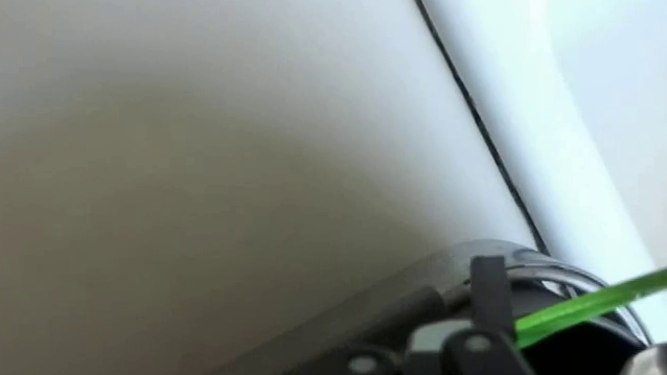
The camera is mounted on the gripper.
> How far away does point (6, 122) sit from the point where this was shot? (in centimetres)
34.0 centimetres or so.
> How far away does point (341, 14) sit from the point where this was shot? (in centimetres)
34.2 centimetres or so.
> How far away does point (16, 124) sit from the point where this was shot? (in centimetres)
34.1 centimetres or so.
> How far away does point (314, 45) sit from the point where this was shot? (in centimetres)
34.3 centimetres or so.
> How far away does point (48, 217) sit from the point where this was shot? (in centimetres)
34.3 centimetres or so.
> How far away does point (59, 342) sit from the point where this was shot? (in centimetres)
34.7 centimetres or so.
